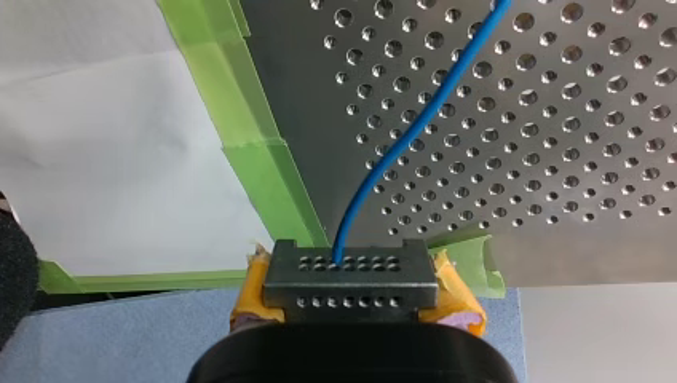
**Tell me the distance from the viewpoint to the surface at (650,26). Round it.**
I'd say 0.21 m.

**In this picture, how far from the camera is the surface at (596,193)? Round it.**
The camera is 0.28 m from the surface at (596,193).

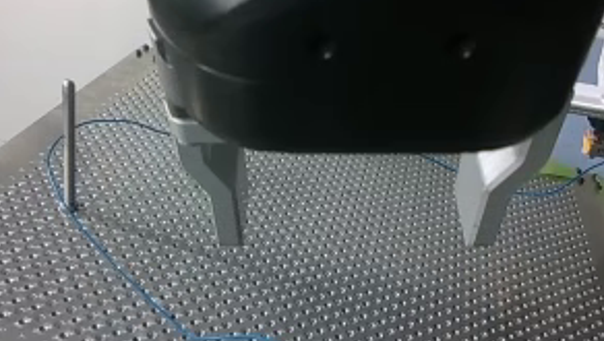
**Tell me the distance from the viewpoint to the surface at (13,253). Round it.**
I'd say 0.64 m.

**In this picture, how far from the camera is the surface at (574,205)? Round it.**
The camera is 0.96 m from the surface at (574,205).

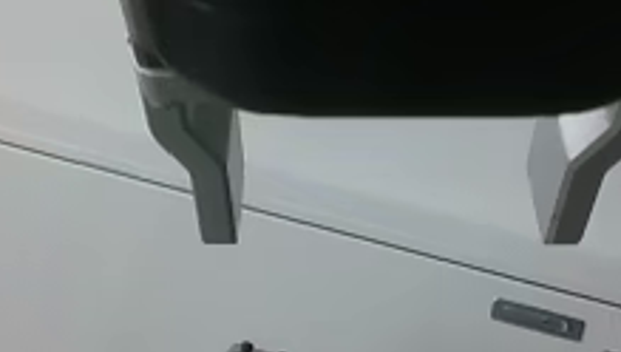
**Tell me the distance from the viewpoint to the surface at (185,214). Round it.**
I'd say 1.16 m.

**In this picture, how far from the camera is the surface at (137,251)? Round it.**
The camera is 1.18 m from the surface at (137,251).

